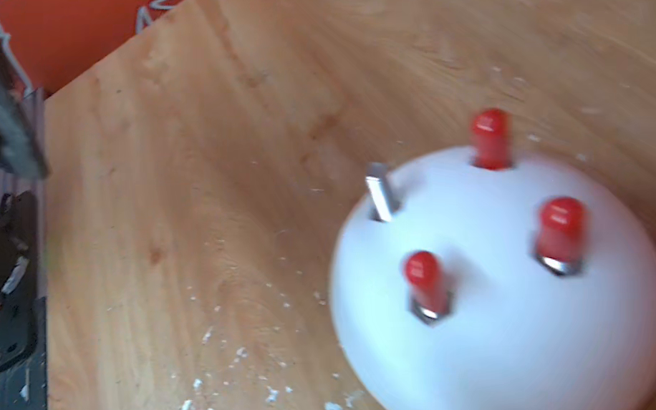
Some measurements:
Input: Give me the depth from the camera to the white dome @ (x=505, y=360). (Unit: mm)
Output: around 176 mm
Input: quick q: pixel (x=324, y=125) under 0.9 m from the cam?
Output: yes
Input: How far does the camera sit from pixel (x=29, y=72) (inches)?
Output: around 23.4 in
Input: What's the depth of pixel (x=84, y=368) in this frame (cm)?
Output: around 33.5 cm
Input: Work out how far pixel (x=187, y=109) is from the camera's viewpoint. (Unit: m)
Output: around 0.470 m
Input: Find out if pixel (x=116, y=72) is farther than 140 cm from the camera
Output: no
